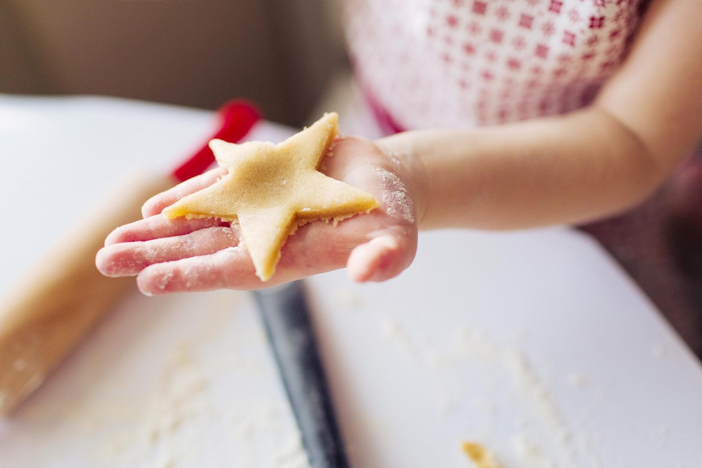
Check whether the spot at pixel [548, 137] lies at a greater depth than the star-shaped dough seen at [274, 191].
A: Yes
B: No
A
Please compare the spot at pixel [508, 270] and the spot at pixel [359, 270] and say which is nearer to the camera.
A: the spot at pixel [359, 270]
B: the spot at pixel [508, 270]
A
How far back from the lens is the spot at pixel [128, 319]?
A: 31 cm
B: 65 cm
A
